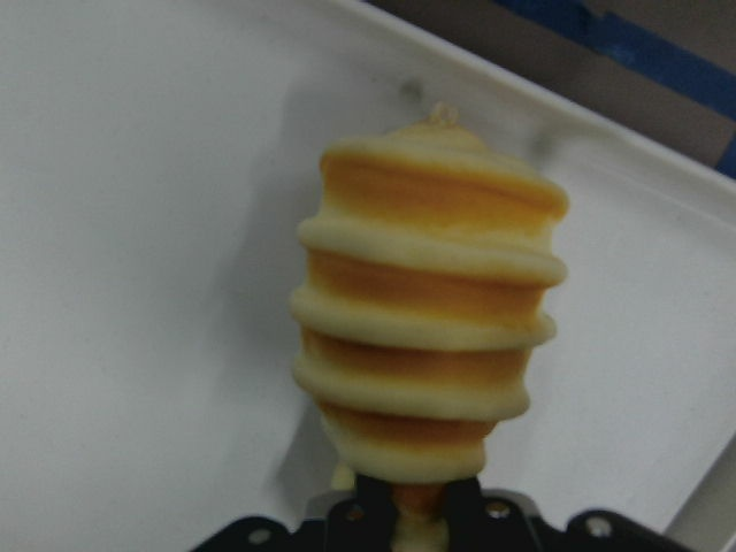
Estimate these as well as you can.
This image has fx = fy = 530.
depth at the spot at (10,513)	18.1cm
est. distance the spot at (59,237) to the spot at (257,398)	7.5cm
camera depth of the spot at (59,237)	15.3cm
